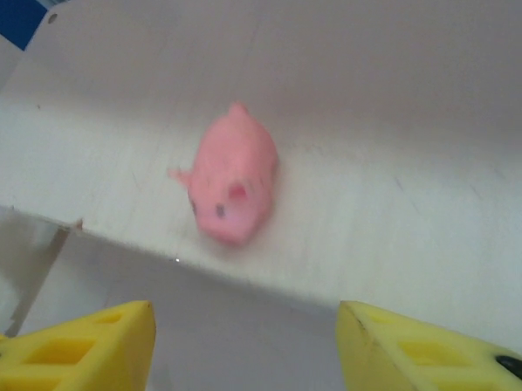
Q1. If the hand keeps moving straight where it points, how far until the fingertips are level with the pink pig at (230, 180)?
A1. 3.5 cm.

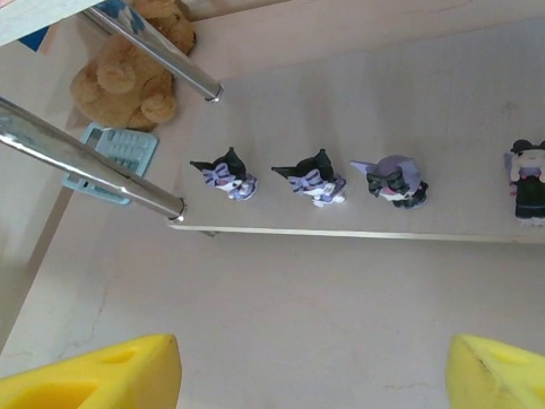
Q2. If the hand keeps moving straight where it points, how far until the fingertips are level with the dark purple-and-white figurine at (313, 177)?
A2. 27.1 cm.

